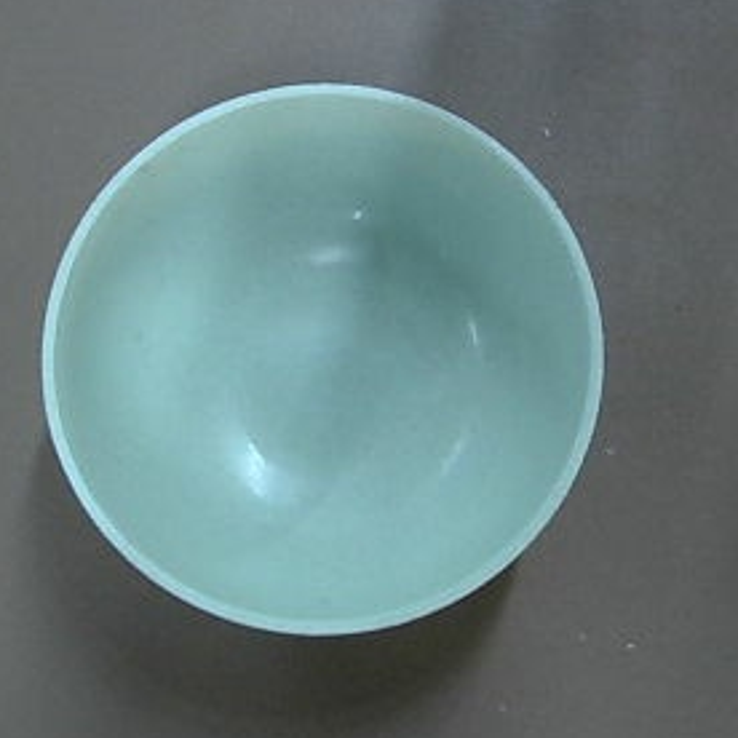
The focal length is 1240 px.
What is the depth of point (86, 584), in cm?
34.0
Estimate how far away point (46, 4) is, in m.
0.38
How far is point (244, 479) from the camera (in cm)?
34.0
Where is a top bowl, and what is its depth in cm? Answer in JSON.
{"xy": [327, 327], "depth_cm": 35.1}
